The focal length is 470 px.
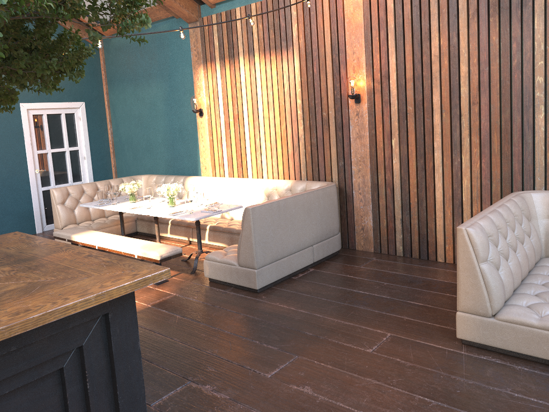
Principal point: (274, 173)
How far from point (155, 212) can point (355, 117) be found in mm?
2618

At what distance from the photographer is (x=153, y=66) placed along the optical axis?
8023 mm

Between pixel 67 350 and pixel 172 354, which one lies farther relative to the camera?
pixel 172 354

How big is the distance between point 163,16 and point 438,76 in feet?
15.1

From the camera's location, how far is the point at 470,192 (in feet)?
16.0

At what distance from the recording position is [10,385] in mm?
1951

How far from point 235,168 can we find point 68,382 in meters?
5.00

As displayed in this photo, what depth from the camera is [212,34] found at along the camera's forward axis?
6954 mm

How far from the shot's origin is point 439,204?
511cm

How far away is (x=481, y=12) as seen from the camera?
4.59 meters

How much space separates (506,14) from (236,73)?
3.56 m

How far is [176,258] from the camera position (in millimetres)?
6017

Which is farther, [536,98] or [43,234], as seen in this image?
[43,234]

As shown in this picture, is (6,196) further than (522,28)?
Yes

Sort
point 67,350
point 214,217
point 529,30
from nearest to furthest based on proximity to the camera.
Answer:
point 67,350
point 529,30
point 214,217

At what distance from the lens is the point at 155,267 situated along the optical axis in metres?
2.32

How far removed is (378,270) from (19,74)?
3830 millimetres

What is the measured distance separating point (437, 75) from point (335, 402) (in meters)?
3.46

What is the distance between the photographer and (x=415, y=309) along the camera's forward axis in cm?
401

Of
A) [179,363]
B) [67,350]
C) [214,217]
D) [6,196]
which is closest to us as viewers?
[67,350]

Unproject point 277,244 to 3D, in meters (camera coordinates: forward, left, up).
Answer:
(4.81, -0.04, -0.72)

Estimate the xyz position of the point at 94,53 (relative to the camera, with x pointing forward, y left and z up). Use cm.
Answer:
(292, 111, 74)

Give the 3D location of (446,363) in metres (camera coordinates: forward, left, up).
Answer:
(3.14, -1.14, -1.25)
